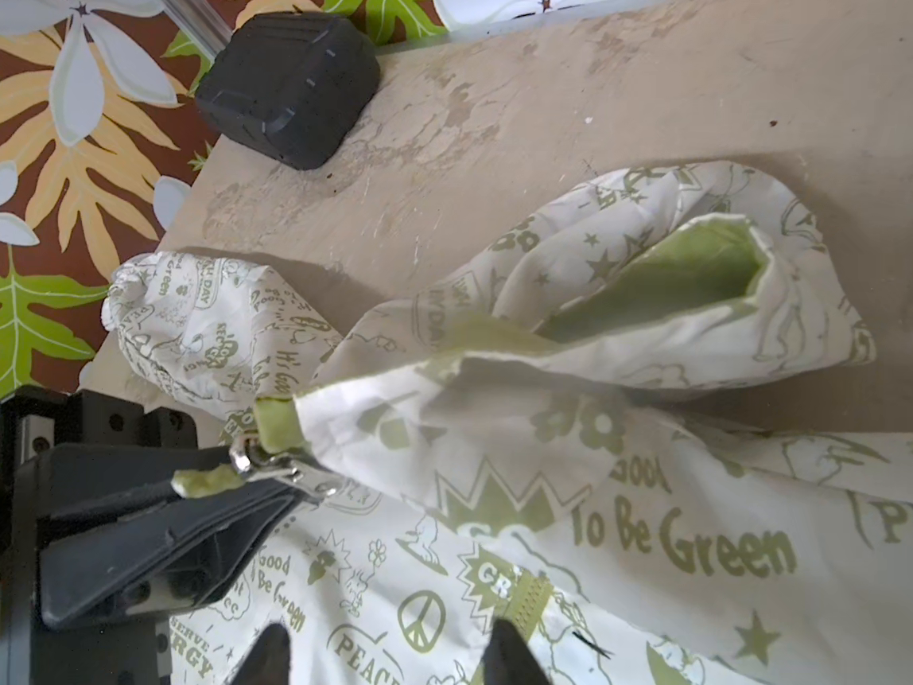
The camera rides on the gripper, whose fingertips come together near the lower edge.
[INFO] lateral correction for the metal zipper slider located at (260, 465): left
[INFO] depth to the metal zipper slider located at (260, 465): 5.5 inches
